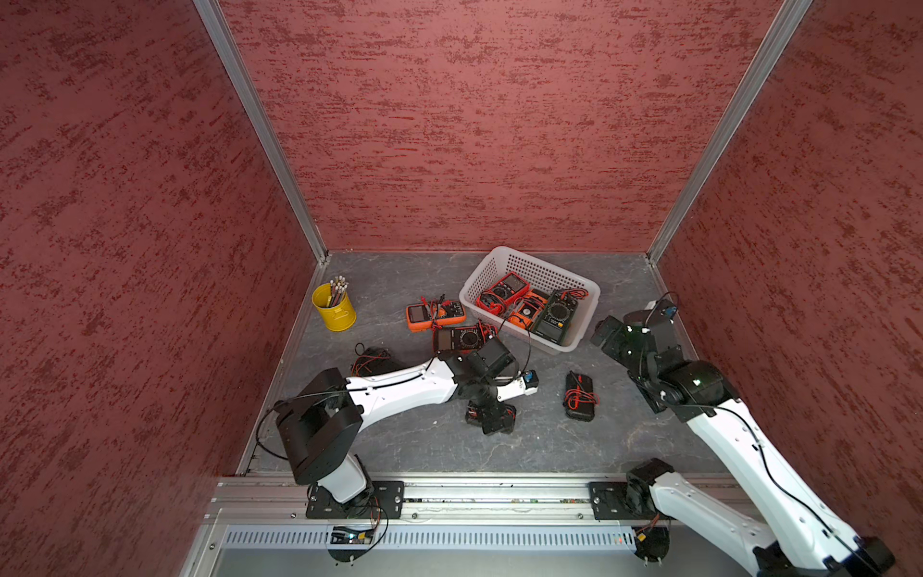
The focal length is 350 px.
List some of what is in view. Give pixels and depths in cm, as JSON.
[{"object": "pens in cup", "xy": [339, 284], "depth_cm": 91.2}]
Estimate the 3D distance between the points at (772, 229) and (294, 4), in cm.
113.9
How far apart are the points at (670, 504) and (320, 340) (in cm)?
91.8
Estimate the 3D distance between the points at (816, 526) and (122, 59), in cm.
114.8
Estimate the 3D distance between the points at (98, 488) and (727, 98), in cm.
146.5
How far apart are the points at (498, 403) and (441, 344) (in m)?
0.301
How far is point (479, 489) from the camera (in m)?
0.778
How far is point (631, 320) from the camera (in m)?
0.556
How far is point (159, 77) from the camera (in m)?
0.620
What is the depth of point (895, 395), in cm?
55.4
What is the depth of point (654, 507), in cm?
64.3
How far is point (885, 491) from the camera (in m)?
0.569
